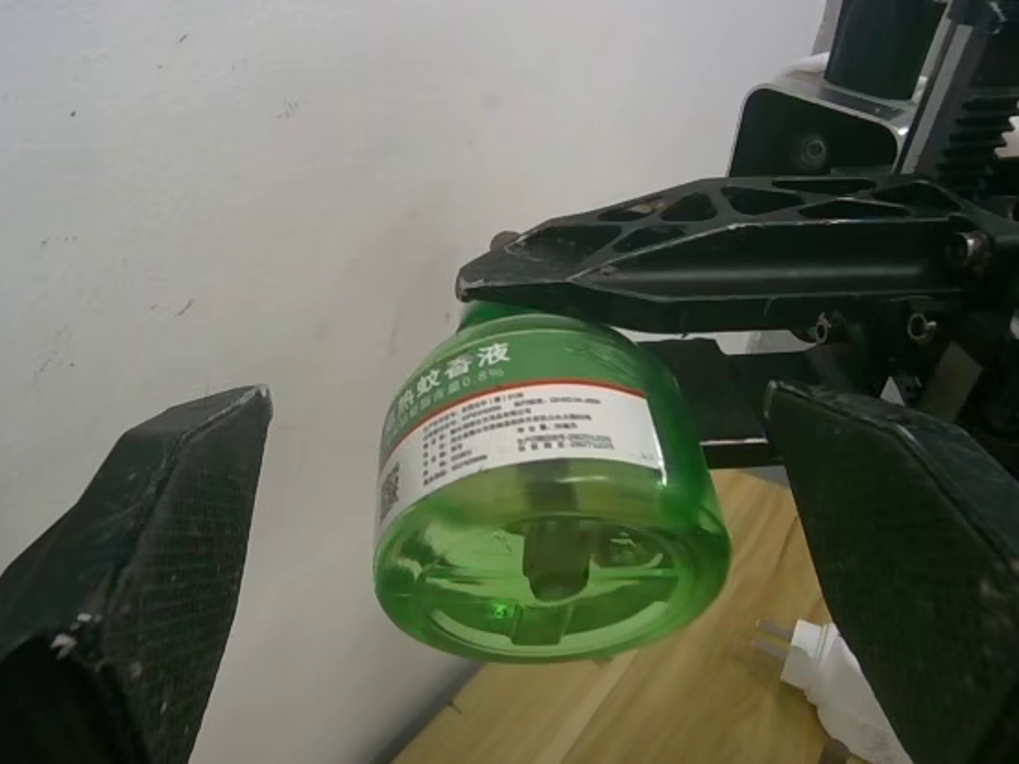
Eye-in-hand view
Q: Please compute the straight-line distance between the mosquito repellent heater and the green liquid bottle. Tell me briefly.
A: Approximately 0.289 m.
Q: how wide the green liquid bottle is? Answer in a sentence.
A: I'd say 0.044 m.
